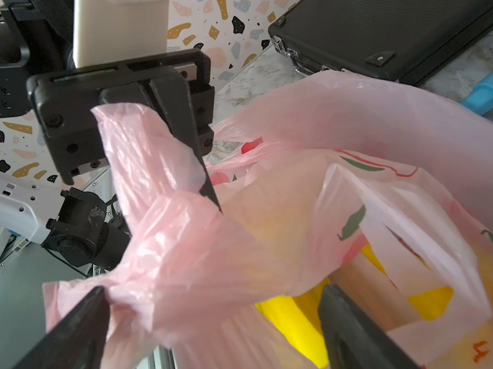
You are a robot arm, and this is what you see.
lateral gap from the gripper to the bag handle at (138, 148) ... Left: 3 cm.
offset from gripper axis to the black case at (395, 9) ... Right: 25 cm; up: 9 cm.
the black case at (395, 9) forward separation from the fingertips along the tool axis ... 36 cm.
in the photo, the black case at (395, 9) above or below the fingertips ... Above.
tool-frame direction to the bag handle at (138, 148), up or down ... Up.
